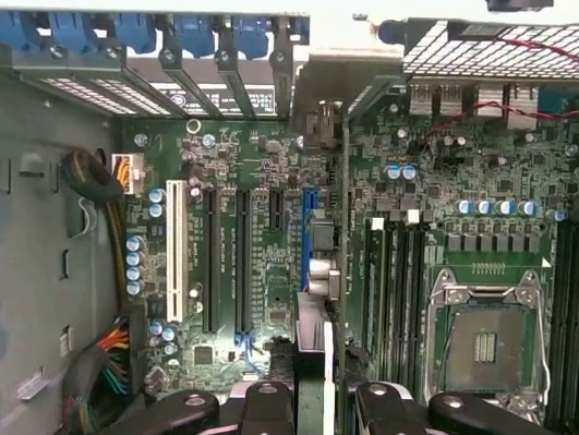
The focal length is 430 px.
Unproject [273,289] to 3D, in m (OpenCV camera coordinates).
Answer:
(-0.010, 0.046, 0.272)

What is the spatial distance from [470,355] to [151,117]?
251 mm

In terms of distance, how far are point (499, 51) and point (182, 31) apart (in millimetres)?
137

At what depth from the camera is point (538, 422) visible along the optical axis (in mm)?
275

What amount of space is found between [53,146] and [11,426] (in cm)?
12.1

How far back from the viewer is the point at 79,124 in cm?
22.4

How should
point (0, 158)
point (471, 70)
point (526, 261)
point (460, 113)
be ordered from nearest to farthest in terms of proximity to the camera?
point (0, 158)
point (471, 70)
point (460, 113)
point (526, 261)

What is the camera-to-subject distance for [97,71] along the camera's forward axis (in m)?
0.160

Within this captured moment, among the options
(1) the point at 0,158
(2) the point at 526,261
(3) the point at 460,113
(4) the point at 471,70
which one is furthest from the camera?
(2) the point at 526,261

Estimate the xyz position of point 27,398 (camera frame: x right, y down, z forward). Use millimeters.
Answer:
(-112, 78, 182)

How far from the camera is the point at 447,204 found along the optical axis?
270mm

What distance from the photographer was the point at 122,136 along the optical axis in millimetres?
267

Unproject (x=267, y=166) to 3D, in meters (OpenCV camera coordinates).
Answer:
(-0.014, -0.032, 0.268)

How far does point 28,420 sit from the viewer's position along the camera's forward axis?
183 millimetres

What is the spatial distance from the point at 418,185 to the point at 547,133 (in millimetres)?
89

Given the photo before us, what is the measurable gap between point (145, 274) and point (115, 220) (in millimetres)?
38

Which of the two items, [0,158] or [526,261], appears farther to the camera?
[526,261]

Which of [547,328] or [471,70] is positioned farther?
[547,328]

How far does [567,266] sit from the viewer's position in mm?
272

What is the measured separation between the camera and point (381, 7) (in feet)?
0.380

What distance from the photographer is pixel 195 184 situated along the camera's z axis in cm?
25.9

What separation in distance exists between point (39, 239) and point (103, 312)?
78mm

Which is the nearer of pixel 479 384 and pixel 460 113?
pixel 460 113
